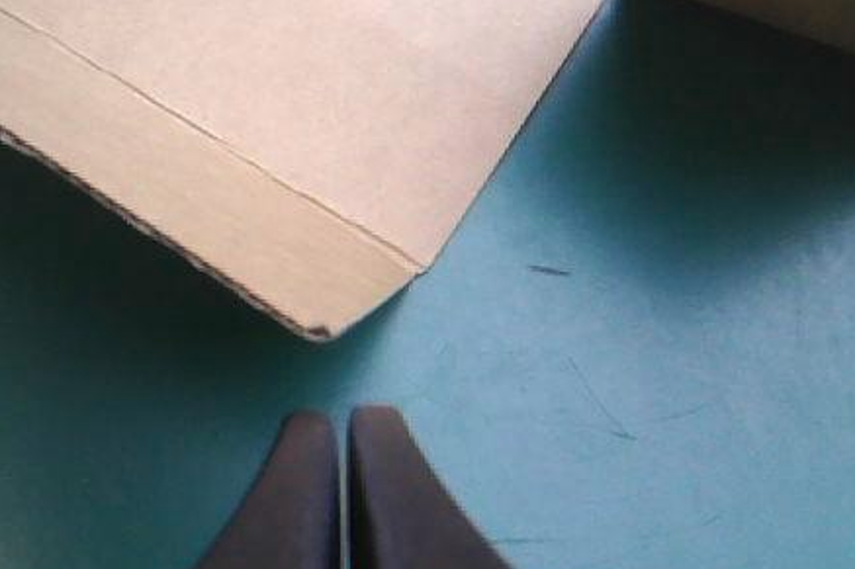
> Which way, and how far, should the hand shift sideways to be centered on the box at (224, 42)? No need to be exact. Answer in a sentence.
Compared with the fingertips, the box at (224, 42) sits off to the side by 29 mm to the left.
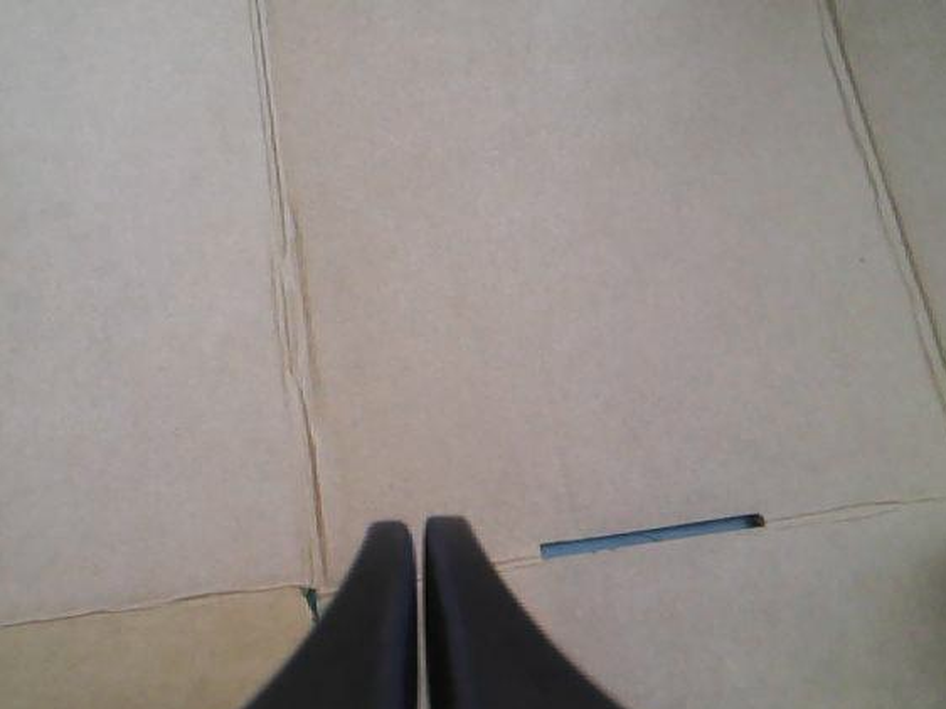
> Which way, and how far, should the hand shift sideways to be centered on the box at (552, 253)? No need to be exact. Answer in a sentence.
Compared with the fingertips, the box at (552, 253) sits off to the side by 43 mm to the right.
